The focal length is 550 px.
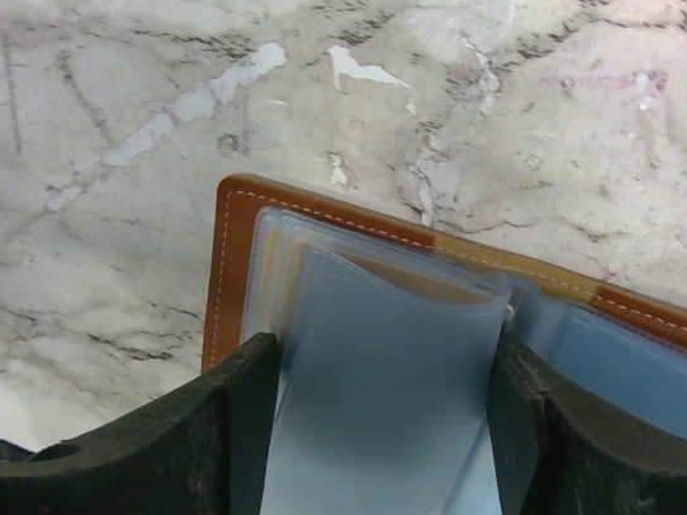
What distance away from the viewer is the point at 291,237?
0.143 metres

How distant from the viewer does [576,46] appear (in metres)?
0.116

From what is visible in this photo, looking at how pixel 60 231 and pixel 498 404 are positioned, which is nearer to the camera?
pixel 498 404

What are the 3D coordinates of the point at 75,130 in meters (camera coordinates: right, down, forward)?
(-0.074, -0.035, 0.164)

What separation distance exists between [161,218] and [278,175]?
0.132ft

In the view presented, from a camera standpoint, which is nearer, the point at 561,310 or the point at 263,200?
the point at 561,310

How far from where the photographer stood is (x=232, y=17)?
5.43 inches

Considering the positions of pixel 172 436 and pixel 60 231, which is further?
pixel 60 231

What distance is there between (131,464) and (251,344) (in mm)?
67

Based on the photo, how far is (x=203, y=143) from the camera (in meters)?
0.153

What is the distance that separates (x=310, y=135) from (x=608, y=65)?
0.072 metres

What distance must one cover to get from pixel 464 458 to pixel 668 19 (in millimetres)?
115

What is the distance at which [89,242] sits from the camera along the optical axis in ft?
0.583

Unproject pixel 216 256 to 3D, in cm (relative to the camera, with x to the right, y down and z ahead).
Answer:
(-3.6, 0.0, 16.5)

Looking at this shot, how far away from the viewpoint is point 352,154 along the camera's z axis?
0.464 feet

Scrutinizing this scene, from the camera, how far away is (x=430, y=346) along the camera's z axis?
133mm

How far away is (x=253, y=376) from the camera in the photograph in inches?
4.64

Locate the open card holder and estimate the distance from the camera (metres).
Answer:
(232, 241), 0.161 metres
